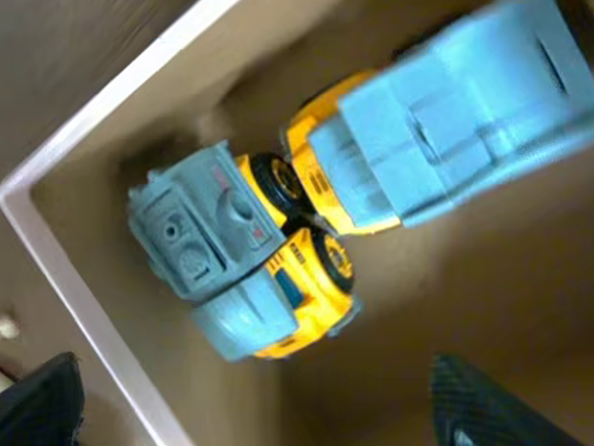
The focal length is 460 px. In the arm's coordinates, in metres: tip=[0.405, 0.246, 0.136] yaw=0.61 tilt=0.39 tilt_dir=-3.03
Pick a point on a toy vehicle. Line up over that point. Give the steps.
Toy vehicle: at (437, 127)
Going straight down, the gripper lands at: (344, 215)
Gap right in the image ≈ 0.035 m
Gap up in the image ≈ 0.049 m
Image right, in the arm's axes = (cos(yaw), sin(yaw)) = (cos(0.61), sin(0.61)) = (0.820, 0.573)
Image up, in the arm's axes = (-sin(yaw), cos(yaw)) = (-0.573, 0.820)
Move = gap right * image right + gap up * image up = 0.035 * (0.820, 0.573) + 0.049 * (-0.573, 0.820) = (0.001, 0.060) m
New position = tip + move = (0.405, 0.246) + (0.001, 0.060) = (0.406, 0.306) m
Distance to move = sqrt(0.001^2 + 0.060^2) = 0.060 m
Lined up already (within 0.02 m)? 0.060 >= 0.02, so no
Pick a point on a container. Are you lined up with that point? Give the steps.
Container: at (524, 282)
Going straight down, the gripper lands at: (344, 215)
Gap right in the image ≈ 0.081 m
Gap up in the image ≈ -0.024 m
Image right, in the arm's axes = (cos(yaw), sin(yaw)) = (cos(0.61), sin(0.61)) = (0.820, 0.573)
Image up, in the arm's axes = (-sin(yaw), cos(yaw)) = (-0.573, 0.820)
Move = gap right * image right + gap up * image up = 0.081 * (0.820, 0.573) + (-0.024) * (-0.573, 0.820) = (0.080, 0.027) m
New position = tip + move = (0.405, 0.246) + (0.080, 0.027) = (0.485, 0.273) m
Distance to move = sqrt(0.080^2 + 0.027^2) = 0.084 m
Lined up (within 0.02 m)? 0.084 >= 0.02, so no
